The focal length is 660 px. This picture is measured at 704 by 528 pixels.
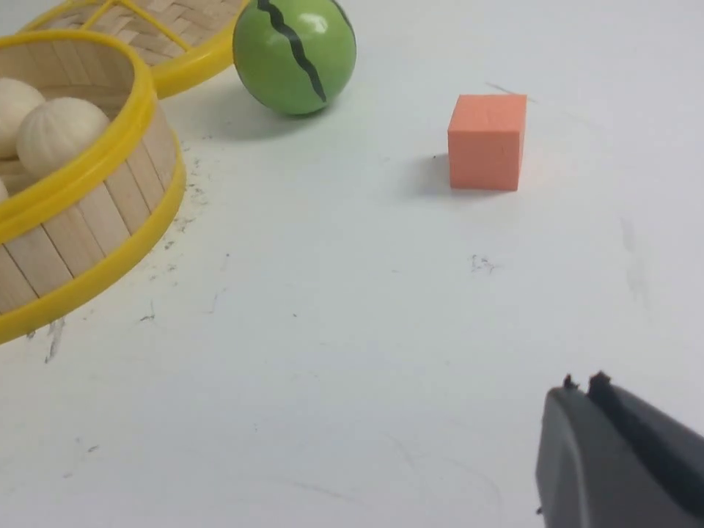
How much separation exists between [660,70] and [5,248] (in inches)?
14.50

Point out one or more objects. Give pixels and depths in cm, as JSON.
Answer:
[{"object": "basket", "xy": [21, 293], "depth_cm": 31.6}]

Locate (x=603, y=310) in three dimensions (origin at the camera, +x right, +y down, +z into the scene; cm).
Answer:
(10.4, 1.9, 28.2)

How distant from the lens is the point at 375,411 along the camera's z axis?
10.38 inches

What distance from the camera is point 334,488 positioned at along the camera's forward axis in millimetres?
243

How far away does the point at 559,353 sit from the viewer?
0.884 ft

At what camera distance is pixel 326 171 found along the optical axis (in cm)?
38.6

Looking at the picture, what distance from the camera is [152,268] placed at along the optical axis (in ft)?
1.14

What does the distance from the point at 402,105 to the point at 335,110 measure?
44mm

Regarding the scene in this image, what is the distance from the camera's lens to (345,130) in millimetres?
412

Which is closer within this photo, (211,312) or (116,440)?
(116,440)

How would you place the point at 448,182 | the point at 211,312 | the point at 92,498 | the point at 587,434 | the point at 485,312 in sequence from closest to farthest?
1. the point at 587,434
2. the point at 92,498
3. the point at 485,312
4. the point at 211,312
5. the point at 448,182

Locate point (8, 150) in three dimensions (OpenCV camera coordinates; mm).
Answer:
(-206, -68, 394)

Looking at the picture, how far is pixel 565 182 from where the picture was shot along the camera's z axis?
34.4cm

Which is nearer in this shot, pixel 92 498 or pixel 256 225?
pixel 92 498

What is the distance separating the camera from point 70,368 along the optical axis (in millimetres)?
306

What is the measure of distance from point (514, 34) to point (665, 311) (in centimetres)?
25.3

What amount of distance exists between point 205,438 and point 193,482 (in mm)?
19
